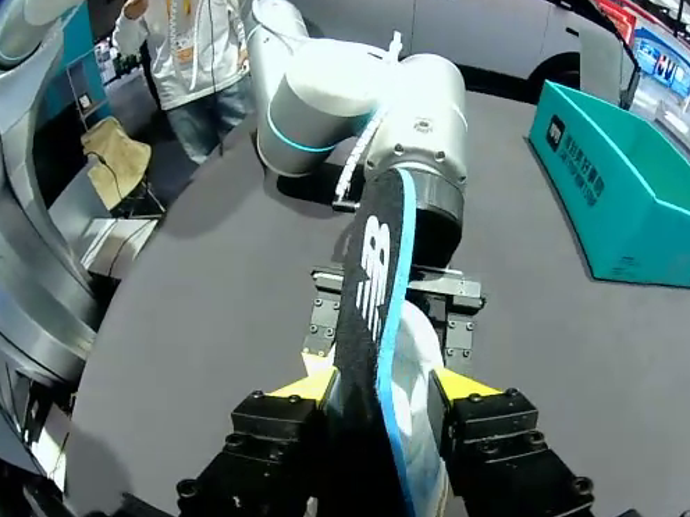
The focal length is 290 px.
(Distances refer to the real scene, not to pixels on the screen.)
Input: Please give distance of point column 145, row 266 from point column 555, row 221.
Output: 572 mm
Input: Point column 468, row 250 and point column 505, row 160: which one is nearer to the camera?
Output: point column 468, row 250
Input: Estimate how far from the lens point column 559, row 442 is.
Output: 168 mm
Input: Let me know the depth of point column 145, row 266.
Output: 338 mm
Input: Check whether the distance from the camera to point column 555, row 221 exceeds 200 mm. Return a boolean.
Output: true
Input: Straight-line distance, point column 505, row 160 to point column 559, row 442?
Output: 439 mm
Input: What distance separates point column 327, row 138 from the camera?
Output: 297 mm
